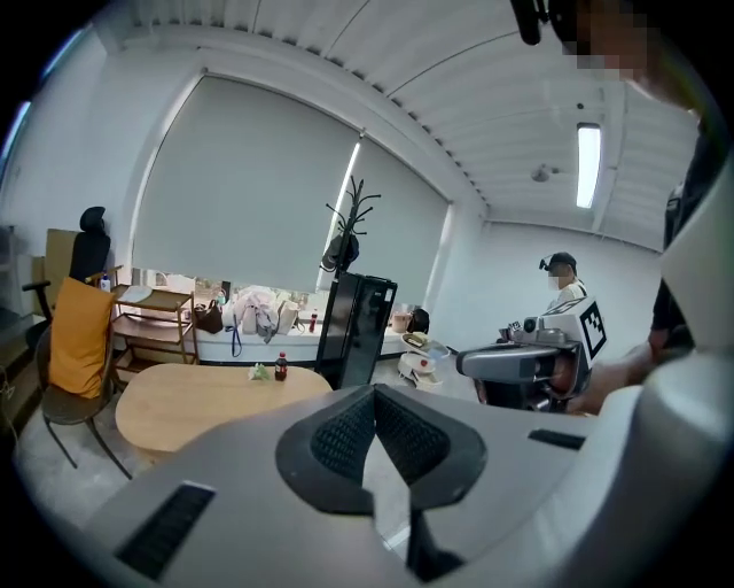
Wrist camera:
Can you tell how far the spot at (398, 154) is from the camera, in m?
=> 1.691 m
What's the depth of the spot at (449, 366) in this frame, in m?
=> 2.425 m
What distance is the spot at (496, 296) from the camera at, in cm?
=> 257.7 cm
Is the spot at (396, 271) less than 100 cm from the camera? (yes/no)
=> No
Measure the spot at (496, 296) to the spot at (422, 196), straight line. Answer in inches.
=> 80.3 in
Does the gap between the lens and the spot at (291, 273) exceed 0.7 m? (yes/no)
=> Yes
